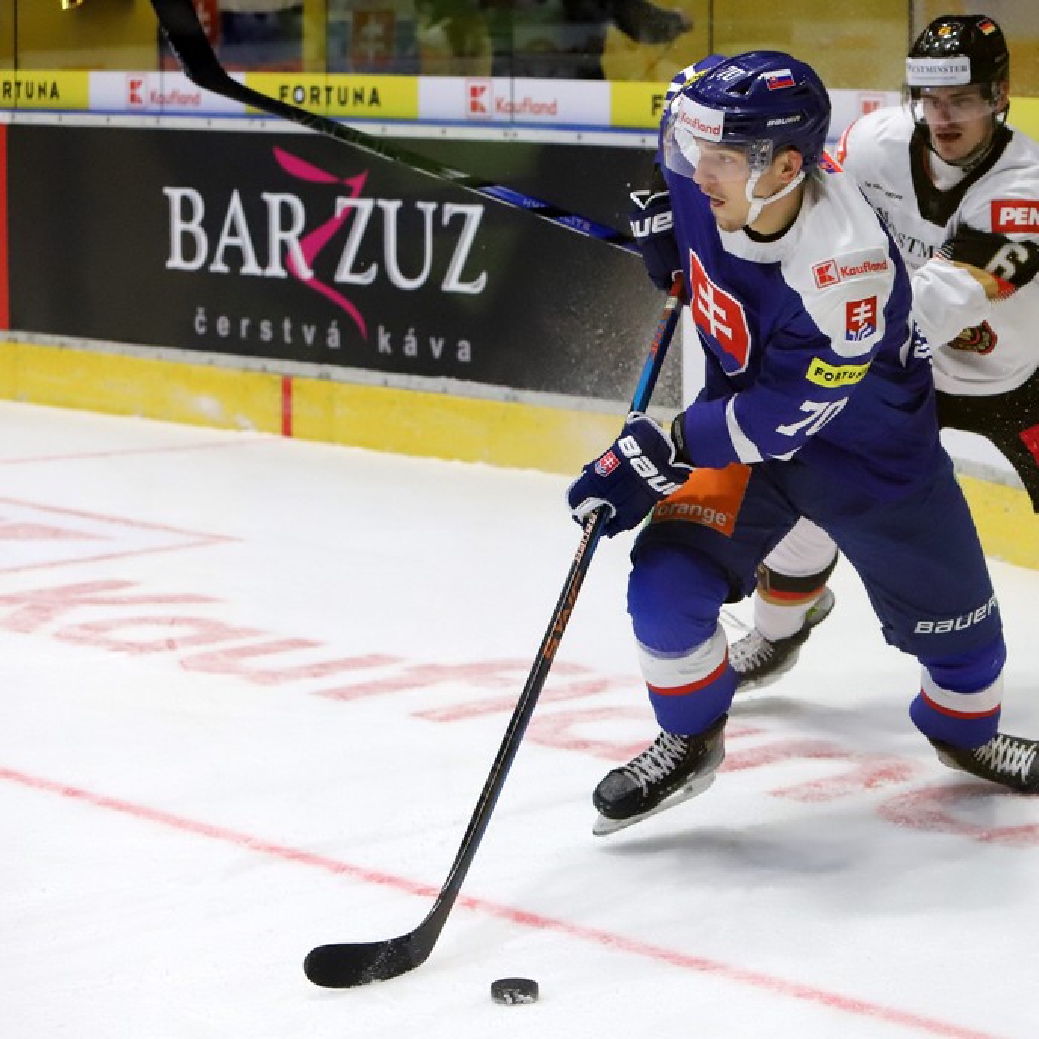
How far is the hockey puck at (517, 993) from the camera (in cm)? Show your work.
Endpoints: (490, 992), (539, 989)
Physical size ≈ 5.5 cm
Apparent size = √((539 − 490)² + (992 − 989)²) = 49 px
Focal length ≈ 4300 px
Depth = focal length × physical size ÷ apparent size = 4300 × 5.5 ÷ 49 = 482.7 cm
